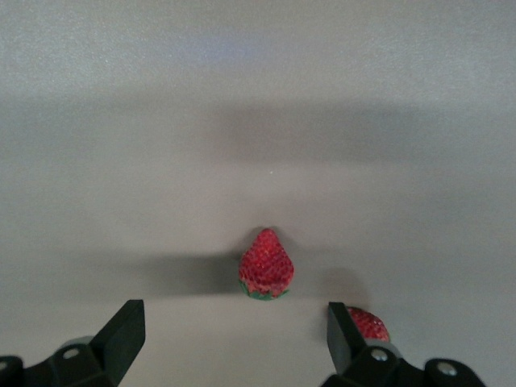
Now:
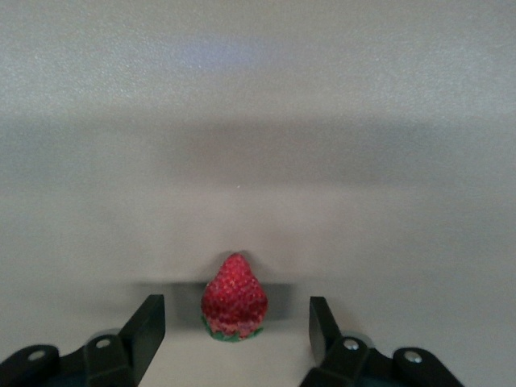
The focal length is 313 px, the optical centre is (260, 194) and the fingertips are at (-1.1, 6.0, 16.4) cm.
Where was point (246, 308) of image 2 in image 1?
[278, 272]
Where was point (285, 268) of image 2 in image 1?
[307, 241]
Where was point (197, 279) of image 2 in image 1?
[233, 249]
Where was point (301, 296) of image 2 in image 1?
[320, 265]
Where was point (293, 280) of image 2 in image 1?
[313, 251]
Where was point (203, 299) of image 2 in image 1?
[241, 265]
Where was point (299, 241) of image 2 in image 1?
[320, 218]
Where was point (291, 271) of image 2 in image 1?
[312, 243]
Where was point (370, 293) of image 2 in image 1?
[377, 264]
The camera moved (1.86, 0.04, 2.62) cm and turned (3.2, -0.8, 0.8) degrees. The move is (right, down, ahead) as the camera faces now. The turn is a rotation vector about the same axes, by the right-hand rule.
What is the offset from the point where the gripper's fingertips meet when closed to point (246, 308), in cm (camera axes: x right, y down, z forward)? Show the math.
Same point in image 1: (278, 272)
Lens distortion: small
Without the rotation = (278, 272) rotated by (-3.2, 0.8, -0.8) degrees = (284, 291)
Disparity in x = 284 - 246 = 38 px
Pixels from centre = 284 - 260 = 24 px
Depth = (focal length * move right - pixels from centre * move ahead) / disparity = (313 * 1.86 - 24 * 2.62) / 38 = (582.18 - 62.88) / 38 = 519.3 / 38 = 13.7 cm
Right of the camera = (x - centre x) * depth / focal length = (246 - 260) * 13.7 / 313 = -0.6 cm
Down from the camera = (y - centre y) * depth / focal length = (308 - 194) * 13.7 / 313 = 5.0 cm
Offset = (right, down, depth) - fingertips = (-0.6, 5.0, 13.7) - (-1.1, 6.0, 16.4) = (0.5, -1.0, -2.7) cm
Between the fingers? maybe
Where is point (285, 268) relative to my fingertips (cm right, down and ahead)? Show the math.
Same point in image 1: (307, 241)
Lens distortion: small
Without the rotation = (307, 241) rotated by (-3.2, 0.8, -0.8) degrees = (313, 258)
Disparity in x = 313 - 285 = 28 px
Pixels from centre = 313 - 260 = 53 px
Depth = (focal length * move right - pixels from centre * move ahead) / disparity = (313 * 1.86 - 53 * 2.62) / 28 = (582.18 - 138.86) / 28 = 443.32 / 28 = 15.8 cm
Right of the camera = (x - centre x) * depth / focal length = (285 - 260) * 15.8 / 313 = 1.3 cm
Down from the camera = (y - centre y) * depth / focal length = (268 - 194) * 15.8 / 313 = 3.7 cm
Offset = (right, down, depth) - fingertips = (1.3, 3.7, 15.8) - (-1.1, 6.0, 16.4) = (2.4, -2.3, -0.6) cm
Between the fingers? no
